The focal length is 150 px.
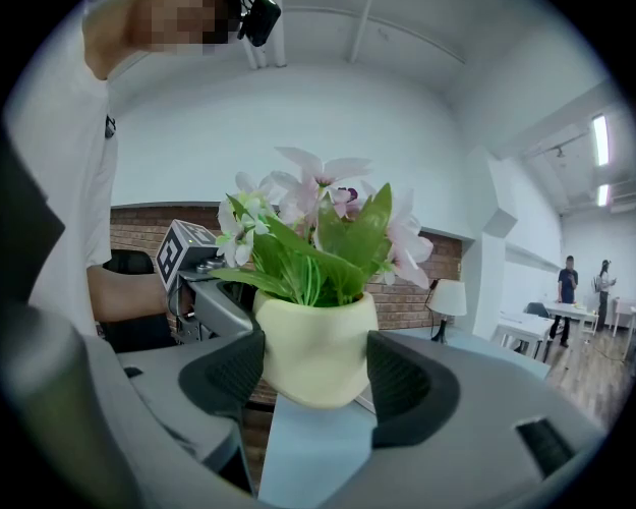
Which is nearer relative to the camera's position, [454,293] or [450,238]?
[454,293]

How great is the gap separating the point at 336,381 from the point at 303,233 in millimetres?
96

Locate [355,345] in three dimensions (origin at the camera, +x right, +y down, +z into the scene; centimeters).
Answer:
(2.2, 5.4, 8.1)

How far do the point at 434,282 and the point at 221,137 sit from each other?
1.52 m

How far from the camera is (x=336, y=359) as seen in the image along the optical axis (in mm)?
78

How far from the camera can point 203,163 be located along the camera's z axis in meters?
0.70

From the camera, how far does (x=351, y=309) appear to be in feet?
0.27

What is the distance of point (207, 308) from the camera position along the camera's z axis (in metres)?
0.11

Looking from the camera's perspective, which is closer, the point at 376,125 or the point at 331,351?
the point at 331,351

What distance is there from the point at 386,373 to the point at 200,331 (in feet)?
0.58

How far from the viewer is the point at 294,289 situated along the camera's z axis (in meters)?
0.09

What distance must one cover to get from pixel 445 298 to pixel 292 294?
88.2 cm

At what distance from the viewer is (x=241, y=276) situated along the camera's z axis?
9.2 centimetres

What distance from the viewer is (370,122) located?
0.77 meters

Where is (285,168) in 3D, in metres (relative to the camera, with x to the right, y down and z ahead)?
(-0.170, -0.448, 0.728)

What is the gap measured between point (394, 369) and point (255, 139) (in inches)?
41.15

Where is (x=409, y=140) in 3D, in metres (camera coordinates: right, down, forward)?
(0.604, -0.748, 0.784)

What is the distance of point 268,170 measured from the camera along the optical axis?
0.72 metres

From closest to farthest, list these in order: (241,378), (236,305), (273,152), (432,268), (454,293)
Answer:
(241,378), (236,305), (454,293), (273,152), (432,268)

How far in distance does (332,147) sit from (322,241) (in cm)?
88.4

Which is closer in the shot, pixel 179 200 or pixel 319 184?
pixel 319 184

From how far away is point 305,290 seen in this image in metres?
0.09

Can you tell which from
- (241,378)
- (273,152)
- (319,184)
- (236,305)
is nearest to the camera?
(241,378)
